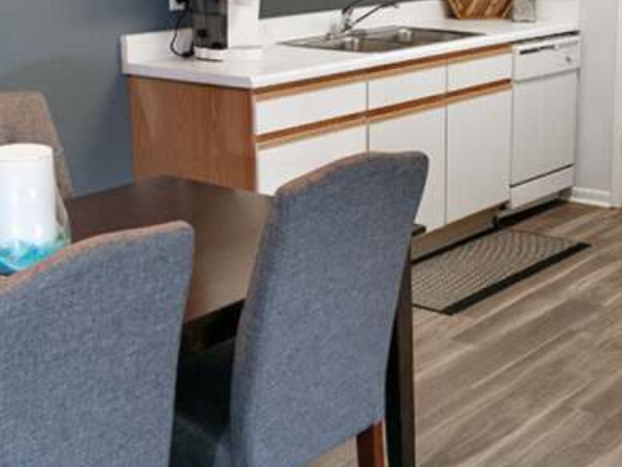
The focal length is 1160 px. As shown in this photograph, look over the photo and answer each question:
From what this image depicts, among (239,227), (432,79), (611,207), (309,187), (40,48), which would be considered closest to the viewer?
(309,187)

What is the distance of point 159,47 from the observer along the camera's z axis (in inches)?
166

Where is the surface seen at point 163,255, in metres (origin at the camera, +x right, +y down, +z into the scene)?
(-0.22, 0.03, 1.79)

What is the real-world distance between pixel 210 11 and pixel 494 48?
1.36m

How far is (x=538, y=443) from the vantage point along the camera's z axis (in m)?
3.19

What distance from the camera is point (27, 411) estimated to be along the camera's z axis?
5.61 ft

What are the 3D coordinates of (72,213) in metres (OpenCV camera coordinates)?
(-0.55, -0.05, 2.79)

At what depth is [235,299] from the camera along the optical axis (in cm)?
223

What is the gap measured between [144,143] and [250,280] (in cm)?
213

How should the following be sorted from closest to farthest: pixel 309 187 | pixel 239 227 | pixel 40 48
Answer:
pixel 309 187 → pixel 239 227 → pixel 40 48

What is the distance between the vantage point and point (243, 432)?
2.23 meters

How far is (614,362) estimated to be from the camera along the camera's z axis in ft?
12.1

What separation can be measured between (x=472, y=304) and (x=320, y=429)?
196 cm

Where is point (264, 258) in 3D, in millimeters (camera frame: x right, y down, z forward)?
(-78, 42, 2088)

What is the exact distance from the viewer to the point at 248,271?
2.38 metres

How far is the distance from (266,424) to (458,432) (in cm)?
117

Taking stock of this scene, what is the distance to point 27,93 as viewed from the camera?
119 inches

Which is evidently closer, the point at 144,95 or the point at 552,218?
the point at 144,95

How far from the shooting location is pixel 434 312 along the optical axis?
4.18m

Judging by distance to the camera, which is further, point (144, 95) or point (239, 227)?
point (144, 95)

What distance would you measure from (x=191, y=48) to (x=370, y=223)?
2166 mm

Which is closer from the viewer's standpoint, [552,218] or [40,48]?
[40,48]

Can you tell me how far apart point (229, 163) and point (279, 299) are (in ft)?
6.19
